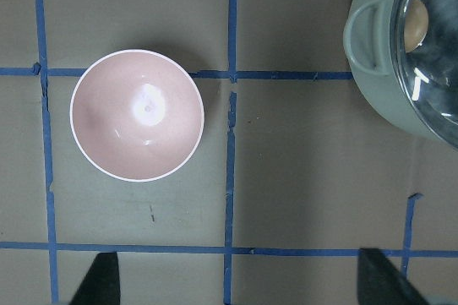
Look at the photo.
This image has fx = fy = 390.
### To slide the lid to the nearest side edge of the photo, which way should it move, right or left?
Right.

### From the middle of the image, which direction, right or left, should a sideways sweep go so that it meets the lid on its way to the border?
Right.

